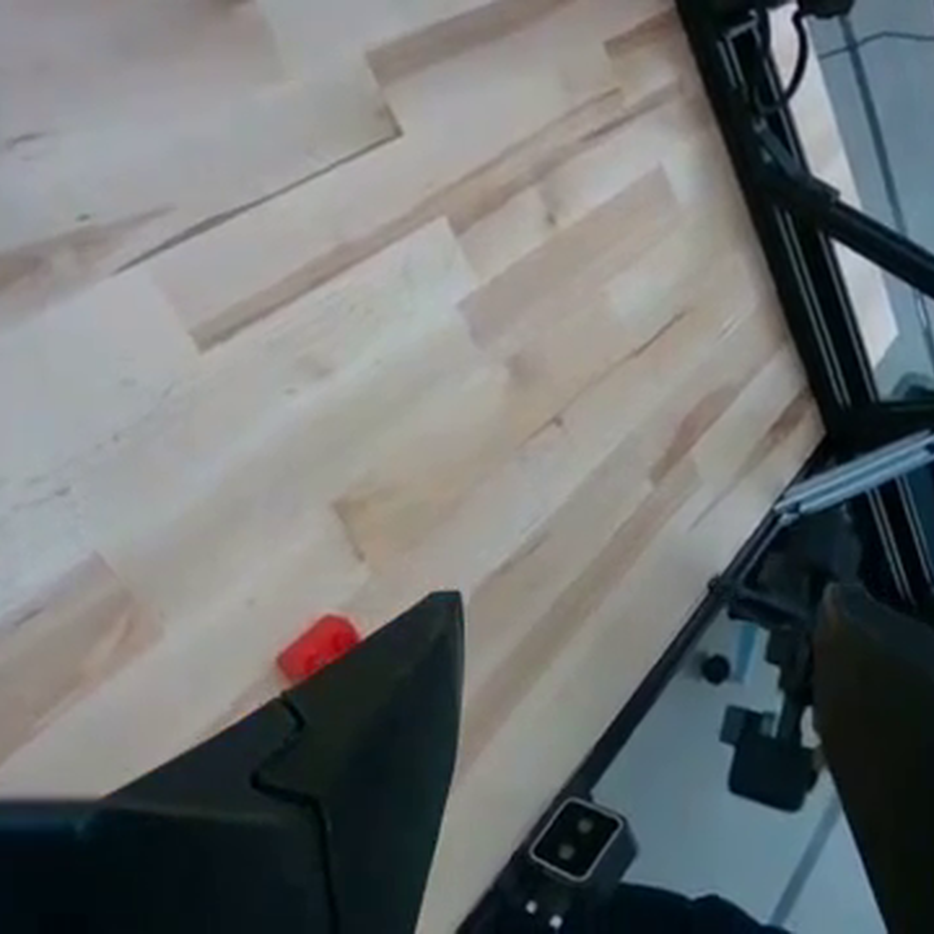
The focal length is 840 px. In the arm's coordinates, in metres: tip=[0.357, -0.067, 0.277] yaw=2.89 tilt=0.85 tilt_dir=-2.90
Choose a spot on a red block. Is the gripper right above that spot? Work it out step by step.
Red block: at (325, 634)
Going straight down, the gripper lands at: (45, 536)
Gap right in the image: about 0.112 m
Gap up in the image: about -0.049 m
Image right, in the arm's axes = (cos(yaw), sin(yaw)) = (cos(2.89), sin(2.89)) = (-0.969, 0.249)
Image up, in the arm's axes = (-sin(yaw), cos(yaw)) = (-0.249, -0.969)
Move = gap right * image right + gap up * image up = 0.112 * (-0.969, 0.249) + (-0.049) * (-0.249, -0.969) = (-0.096, 0.075) m
New position = tip + move = (0.357, -0.067) + (-0.096, 0.075) = (0.261, 0.008) m
Length of the move = sqrt((-0.096)^2 + 0.075^2) = 0.122 m
Lined up (within 0.02 m)? 0.122 >= 0.02, so no
